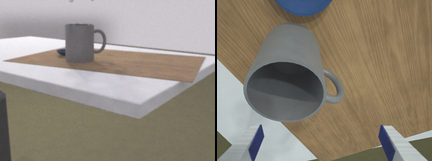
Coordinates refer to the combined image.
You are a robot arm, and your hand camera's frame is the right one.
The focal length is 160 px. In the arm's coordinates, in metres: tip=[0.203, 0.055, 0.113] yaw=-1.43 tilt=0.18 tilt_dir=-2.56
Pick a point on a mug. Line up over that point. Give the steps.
Mug: pixel (288, 80)
Going straight down, the gripper lands at: (314, 73)
Offset right in the image ~ -0.036 m
Offset up in the image ~ -0.062 m
Image right, in the arm's axes = (cos(yaw), sin(yaw)) = (cos(-1.43), sin(-1.43)) = (0.140, -0.990)
Image up, in the arm's axes = (-sin(yaw), cos(yaw)) = (0.990, 0.140)
Move = offset right * image right + offset up * image up = -0.036 * (0.140, -0.990) + (-0.062) * (0.990, 0.140) = (-0.066, 0.027) m
Goal = tip + move = (0.203, 0.055) + (-0.066, 0.027) = (0.137, 0.082) m
Length of the move = sqrt((-0.066)**2 + 0.027**2) = 0.071 m
Lined up already (within 0.02 m)? 0.071 >= 0.02, so no
